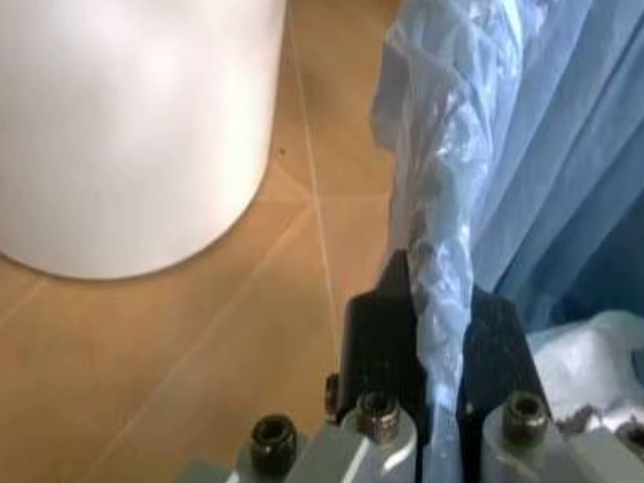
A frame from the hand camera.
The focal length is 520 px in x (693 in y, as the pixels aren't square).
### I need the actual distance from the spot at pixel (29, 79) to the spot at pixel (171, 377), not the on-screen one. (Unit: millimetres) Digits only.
217

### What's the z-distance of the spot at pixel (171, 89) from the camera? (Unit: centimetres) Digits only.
42.0

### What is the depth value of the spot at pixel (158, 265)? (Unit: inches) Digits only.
20.9

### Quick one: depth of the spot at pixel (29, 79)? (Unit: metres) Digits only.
0.383

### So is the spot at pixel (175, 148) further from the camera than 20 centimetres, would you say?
yep

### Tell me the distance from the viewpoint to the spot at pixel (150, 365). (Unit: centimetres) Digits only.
49.5

